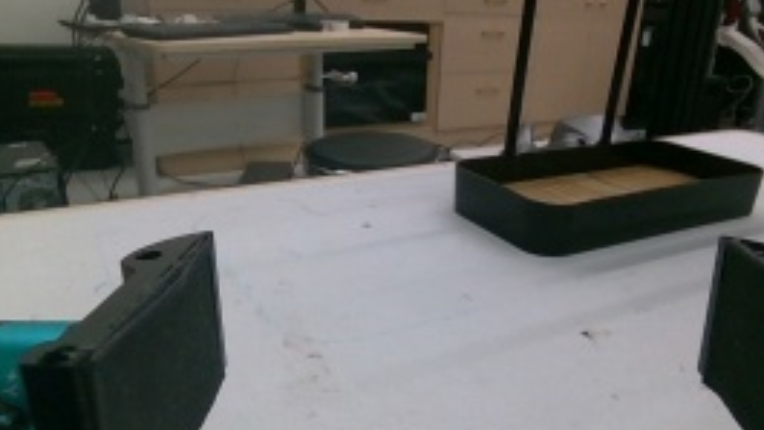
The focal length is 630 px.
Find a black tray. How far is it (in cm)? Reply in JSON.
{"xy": [681, 189], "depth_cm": 37.1}
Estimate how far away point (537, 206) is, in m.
0.333
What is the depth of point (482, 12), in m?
2.870
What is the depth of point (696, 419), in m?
0.215
